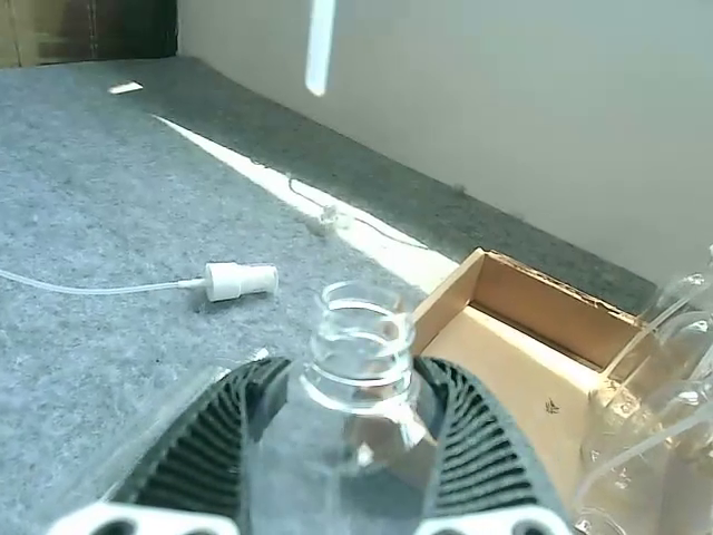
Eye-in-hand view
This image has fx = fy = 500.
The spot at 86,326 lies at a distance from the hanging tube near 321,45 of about 39.8 cm.
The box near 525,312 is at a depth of 33.1 cm.
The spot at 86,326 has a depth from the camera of 27.1 cm.
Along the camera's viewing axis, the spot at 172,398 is 24.4 cm out.
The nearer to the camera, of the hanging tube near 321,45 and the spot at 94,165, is the spot at 94,165.
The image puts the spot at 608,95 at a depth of 39.2 cm.
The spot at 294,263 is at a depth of 35.1 cm.
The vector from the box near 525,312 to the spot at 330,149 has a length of 28.4 cm.
